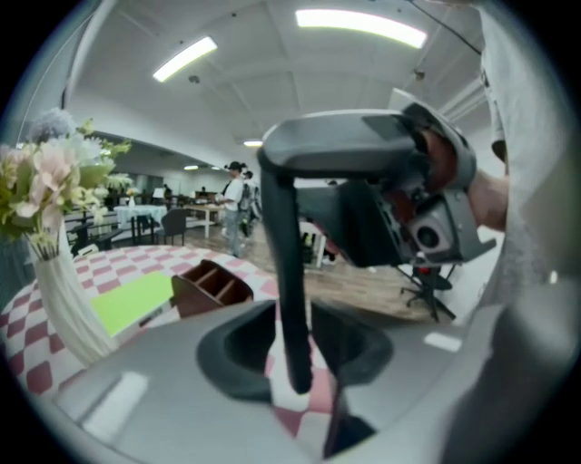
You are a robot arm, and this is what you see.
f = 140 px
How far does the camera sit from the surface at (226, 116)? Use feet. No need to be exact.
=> ~10 ft.
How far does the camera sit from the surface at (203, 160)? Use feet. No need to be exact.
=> ~11 ft.
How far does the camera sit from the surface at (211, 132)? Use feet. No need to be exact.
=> ~11 ft.
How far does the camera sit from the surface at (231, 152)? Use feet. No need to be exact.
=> ~15 ft.
